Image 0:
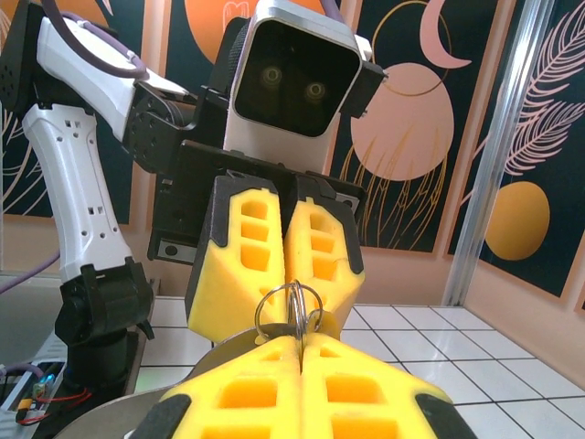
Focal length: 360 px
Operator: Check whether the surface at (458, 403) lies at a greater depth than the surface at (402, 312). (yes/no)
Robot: no
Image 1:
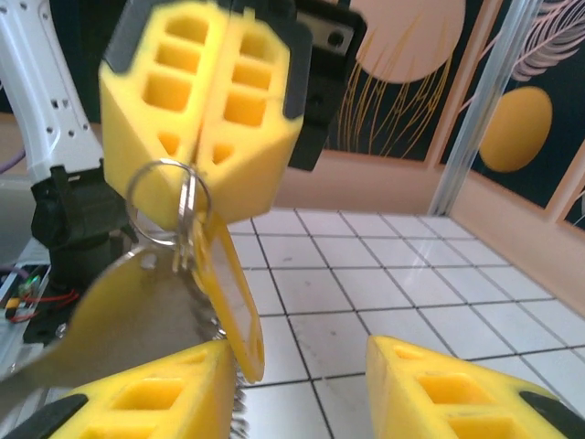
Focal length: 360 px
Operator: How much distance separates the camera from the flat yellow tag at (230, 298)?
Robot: 8.4 centimeters.
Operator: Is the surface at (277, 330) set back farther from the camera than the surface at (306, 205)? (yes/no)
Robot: no
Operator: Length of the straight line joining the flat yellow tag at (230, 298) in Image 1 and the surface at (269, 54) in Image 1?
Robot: Straight line: 6.9 centimeters.
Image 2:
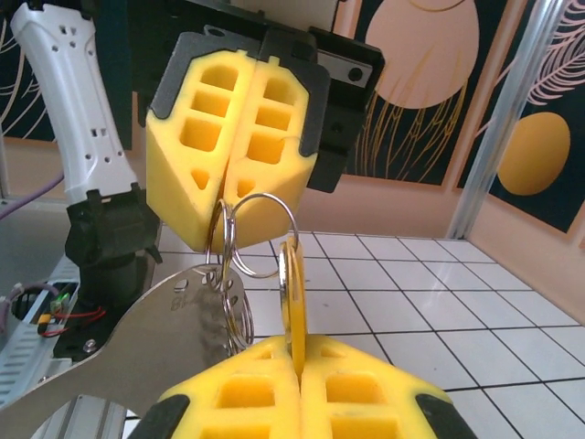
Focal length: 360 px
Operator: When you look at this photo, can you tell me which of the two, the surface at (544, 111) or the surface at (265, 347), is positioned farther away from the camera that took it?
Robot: The surface at (544, 111) is deeper.
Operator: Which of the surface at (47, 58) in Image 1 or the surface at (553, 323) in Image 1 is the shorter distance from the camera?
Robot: The surface at (47, 58) in Image 1 is nearer the lens.
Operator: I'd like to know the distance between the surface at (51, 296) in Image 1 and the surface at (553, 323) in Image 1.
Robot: Roughly 69.9 centimeters.
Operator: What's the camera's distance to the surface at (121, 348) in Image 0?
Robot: The surface at (121, 348) in Image 0 sits about 41.6 centimeters away.
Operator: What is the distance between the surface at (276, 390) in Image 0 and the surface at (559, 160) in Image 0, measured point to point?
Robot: Roughly 85.9 centimeters.
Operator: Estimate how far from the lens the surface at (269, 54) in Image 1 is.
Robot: 10.4 centimeters, roughly.
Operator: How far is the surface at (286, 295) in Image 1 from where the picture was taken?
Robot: The depth is 49.6 centimeters.
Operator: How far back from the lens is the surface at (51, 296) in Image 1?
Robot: The surface at (51, 296) in Image 1 sits about 39.4 centimeters away.
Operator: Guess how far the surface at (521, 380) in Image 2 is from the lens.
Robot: The camera is 46.2 centimeters from the surface at (521, 380) in Image 2.
